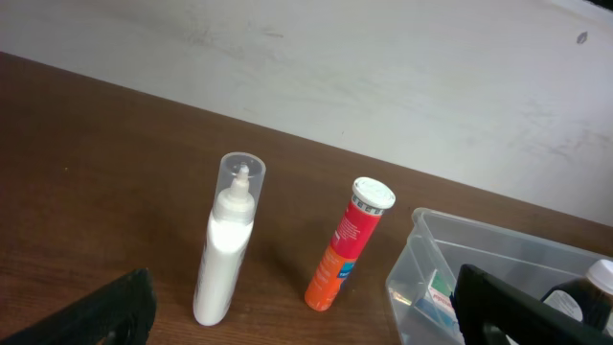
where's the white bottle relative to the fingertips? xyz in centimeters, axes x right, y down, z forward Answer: (-4.0, -3.7, 10.6)
